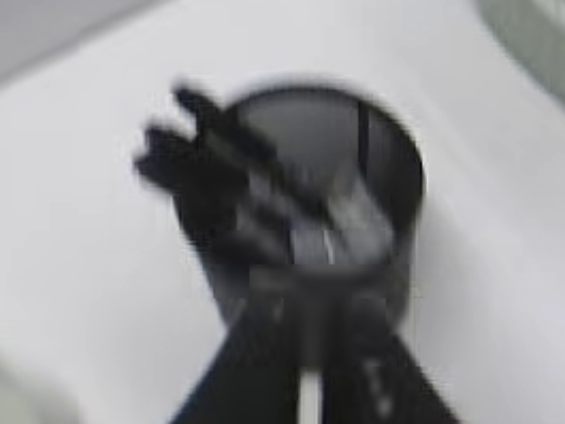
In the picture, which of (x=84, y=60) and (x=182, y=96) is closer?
(x=182, y=96)

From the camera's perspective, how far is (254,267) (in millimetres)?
341

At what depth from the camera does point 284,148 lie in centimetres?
37.1

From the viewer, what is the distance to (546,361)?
1.312ft

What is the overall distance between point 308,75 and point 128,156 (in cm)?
8.5

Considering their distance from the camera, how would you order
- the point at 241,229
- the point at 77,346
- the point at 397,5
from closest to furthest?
the point at 241,229 < the point at 77,346 < the point at 397,5

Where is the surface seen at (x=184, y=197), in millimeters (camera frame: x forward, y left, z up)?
(329, 31, 5)

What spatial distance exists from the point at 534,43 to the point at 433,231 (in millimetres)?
89

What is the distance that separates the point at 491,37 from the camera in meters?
0.46

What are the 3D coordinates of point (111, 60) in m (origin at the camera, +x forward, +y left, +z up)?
(0.467, 0.077, 0.068)

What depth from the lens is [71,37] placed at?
0.48 meters

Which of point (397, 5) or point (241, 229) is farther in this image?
point (397, 5)

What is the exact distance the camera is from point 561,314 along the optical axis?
40.6cm

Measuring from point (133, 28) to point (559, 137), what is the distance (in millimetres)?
194

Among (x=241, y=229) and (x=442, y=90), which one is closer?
(x=241, y=229)

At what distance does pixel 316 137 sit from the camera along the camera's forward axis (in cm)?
36.8

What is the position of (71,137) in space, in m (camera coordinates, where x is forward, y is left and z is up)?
(0.453, 0.091, 0.032)

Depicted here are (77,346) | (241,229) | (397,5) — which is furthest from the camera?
(397,5)

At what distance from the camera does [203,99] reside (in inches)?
13.76

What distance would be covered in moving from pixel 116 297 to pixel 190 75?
0.10m

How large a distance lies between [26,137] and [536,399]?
235 mm

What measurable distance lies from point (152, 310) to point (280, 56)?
0.410 ft

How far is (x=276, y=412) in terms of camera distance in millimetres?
93
